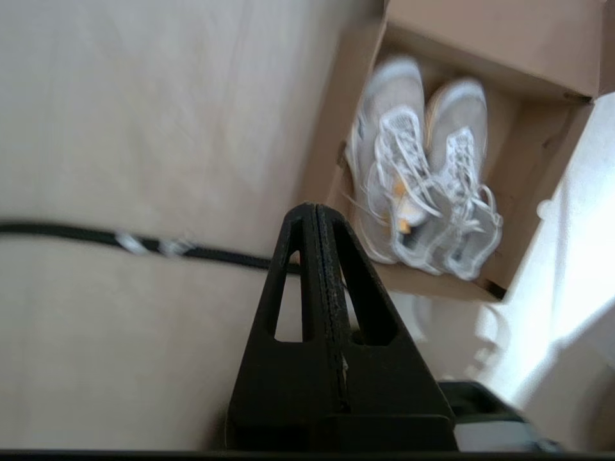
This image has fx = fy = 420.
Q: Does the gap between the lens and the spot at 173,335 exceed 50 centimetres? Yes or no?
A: yes
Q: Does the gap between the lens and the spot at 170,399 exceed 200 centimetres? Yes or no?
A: no
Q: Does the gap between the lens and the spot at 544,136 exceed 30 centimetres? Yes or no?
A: yes
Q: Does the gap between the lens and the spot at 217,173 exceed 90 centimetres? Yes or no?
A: no
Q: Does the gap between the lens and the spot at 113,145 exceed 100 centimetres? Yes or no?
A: no
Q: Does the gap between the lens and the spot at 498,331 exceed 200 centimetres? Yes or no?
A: no
